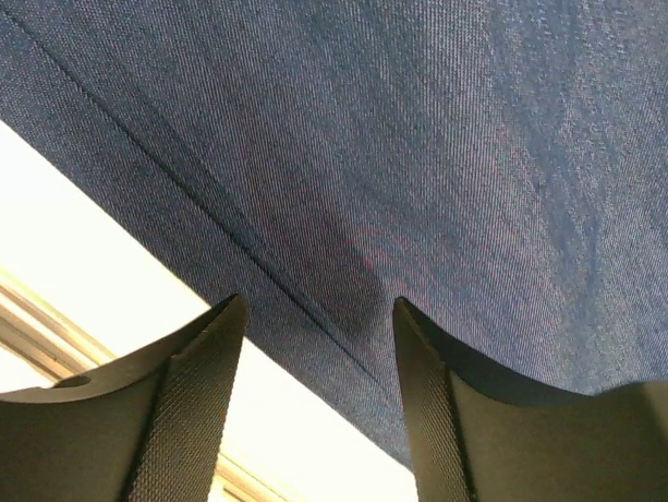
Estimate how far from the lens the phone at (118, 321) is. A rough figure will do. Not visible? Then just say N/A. N/A
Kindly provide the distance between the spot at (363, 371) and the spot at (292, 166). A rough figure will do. 10 centimeters.
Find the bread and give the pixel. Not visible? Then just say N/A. N/A
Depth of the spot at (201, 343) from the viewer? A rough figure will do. 10 centimeters.
